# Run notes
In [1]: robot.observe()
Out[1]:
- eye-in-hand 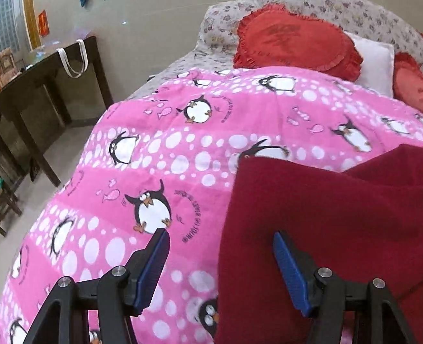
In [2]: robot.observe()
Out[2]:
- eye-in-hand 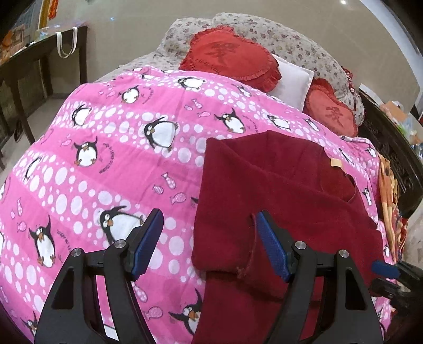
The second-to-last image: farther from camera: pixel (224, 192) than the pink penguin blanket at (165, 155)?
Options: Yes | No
No
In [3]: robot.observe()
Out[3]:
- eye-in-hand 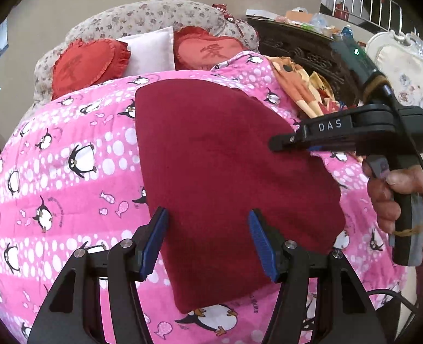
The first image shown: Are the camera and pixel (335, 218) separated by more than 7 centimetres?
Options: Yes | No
Yes
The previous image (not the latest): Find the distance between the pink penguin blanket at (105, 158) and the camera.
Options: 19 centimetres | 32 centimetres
19 centimetres
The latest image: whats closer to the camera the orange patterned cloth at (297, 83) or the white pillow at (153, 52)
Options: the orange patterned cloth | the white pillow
the orange patterned cloth
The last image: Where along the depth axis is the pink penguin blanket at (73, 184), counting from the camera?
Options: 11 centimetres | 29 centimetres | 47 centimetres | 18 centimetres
18 centimetres
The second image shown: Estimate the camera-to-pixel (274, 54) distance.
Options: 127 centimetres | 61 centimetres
61 centimetres
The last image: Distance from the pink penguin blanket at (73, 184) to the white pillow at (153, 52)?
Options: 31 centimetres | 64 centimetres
64 centimetres
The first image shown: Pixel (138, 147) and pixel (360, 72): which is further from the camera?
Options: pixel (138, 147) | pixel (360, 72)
pixel (360, 72)
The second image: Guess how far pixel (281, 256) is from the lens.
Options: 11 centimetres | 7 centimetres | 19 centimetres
7 centimetres
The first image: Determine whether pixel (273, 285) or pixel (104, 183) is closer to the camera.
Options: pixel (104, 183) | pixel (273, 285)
pixel (273, 285)
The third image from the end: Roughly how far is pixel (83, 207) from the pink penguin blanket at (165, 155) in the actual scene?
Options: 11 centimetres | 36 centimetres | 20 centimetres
11 centimetres
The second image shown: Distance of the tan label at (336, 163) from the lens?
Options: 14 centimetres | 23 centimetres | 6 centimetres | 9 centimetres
23 centimetres
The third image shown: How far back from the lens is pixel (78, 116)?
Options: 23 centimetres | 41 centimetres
23 centimetres
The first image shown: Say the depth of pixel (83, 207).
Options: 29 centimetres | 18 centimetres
18 centimetres
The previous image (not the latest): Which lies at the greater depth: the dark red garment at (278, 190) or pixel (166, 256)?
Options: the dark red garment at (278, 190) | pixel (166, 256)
the dark red garment at (278, 190)
